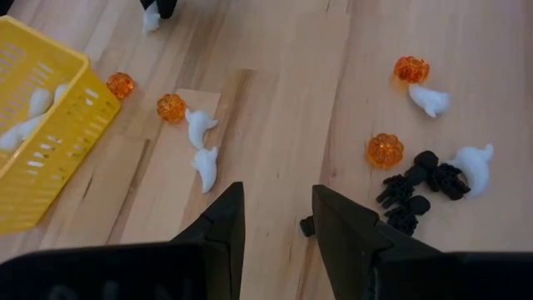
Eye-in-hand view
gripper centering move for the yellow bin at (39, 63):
left 22 cm / up 5 cm
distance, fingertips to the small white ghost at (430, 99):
13 cm
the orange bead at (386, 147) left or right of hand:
right
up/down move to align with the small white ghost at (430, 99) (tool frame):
up 3 cm
